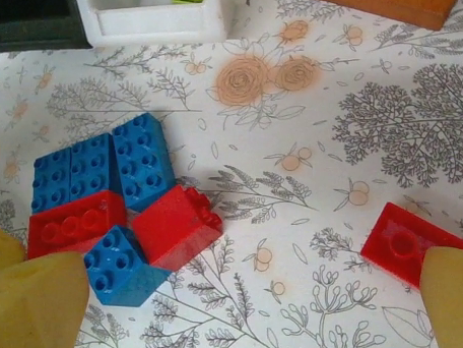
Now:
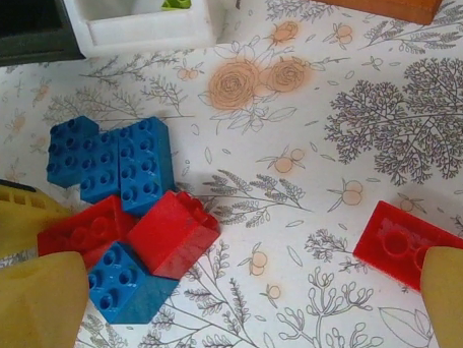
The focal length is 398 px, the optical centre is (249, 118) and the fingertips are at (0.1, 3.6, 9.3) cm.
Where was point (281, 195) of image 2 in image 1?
[287, 193]
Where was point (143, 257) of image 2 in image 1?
[144, 247]
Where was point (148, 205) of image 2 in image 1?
[152, 197]
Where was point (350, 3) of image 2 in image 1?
[361, 5]
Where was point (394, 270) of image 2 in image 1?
[399, 270]
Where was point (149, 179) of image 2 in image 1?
[152, 172]
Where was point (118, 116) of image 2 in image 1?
[123, 107]
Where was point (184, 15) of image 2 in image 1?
[196, 9]
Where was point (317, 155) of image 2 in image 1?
[324, 154]
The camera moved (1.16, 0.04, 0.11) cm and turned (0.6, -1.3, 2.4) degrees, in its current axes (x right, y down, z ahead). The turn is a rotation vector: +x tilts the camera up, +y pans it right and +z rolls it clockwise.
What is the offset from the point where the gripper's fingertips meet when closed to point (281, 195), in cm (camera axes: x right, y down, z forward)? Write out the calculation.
In image 1: (287, 193)
Lens distortion: small
Without the rotation = (287, 193) rotated by (-0.6, 1.3, -2.4) degrees = (299, 196)
Disparity in x = 299 − 281 = 18 px
Pixels from centre = 299 − 249 = 50 px
Depth = (focal length × move right − pixels from centre × move ahead) / disparity = (398 × 1.16 − 50 × 0.11) / 18 = (461.68 − 5.5) / 18 = 456.18 / 18 = 25.3 cm
Right of the camera = (x − centre x) × depth / focal length = (281 − 249) × 25.3 / 398 = 2.0 cm
Down from the camera = (y − centre y) × depth / focal length = (195 − 118) × 25.3 / 398 = 4.9 cm
Offset = (right, down, depth) − fingertips = (2.0, 4.9, 25.3) − (0.1, 3.6, 9.3) = (1.9, 1.3, 16.0) cm
Between the fingers? no
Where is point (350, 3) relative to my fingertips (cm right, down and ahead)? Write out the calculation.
In image 1: (361, 5)
Lens distortion: small
Without the rotation = (361, 5) rotated by (-0.6, 1.3, -2.4) degrees = (366, 4)
Disparity in x = 366 − 350 = 16 px
Pixels from centre = 366 − 249 = 117 px
Depth = (focal length × move right − pixels from centre × move ahead) / disparity = (398 × 1.16 − 117 × 0.11) / 16 = (461.68 − 12.87) / 16 = 448.81 / 16 = 28.1 cm
Right of the camera = (x − centre x) × depth / focal length = (350 − 249) × 28.1 / 398 = 7.1 cm
Down from the camera = (y − centre y) × depth / focal length = (3 − 118) × 28.1 / 398 = -8.1 cm
Offset = (right, down, depth) − fingertips = (7.1, -8.1, 28.1) − (0.1, 3.6, 9.3) = (7.0, -11.7, 18.8) cm
Between the fingers? no
